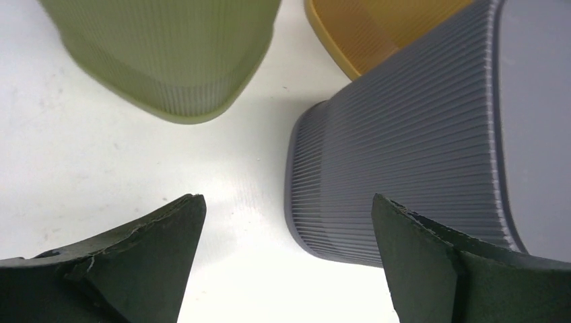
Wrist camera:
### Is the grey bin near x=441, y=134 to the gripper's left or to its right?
Right, as far as I can tell.

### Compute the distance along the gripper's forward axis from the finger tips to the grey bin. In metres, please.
Something like 0.063m.

